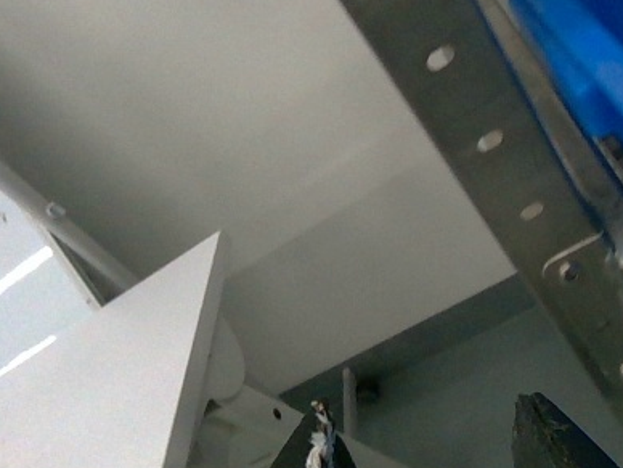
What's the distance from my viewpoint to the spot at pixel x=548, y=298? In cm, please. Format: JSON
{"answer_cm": 36.5}
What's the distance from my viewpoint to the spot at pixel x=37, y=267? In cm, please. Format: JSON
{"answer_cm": 101.0}
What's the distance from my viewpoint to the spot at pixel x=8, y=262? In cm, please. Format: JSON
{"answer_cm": 102.2}
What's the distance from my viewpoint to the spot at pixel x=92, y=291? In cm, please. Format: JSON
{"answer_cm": 99.4}
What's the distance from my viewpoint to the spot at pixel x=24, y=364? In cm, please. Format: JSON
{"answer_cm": 100.3}
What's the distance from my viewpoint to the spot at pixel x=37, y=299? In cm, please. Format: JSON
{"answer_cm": 102.5}
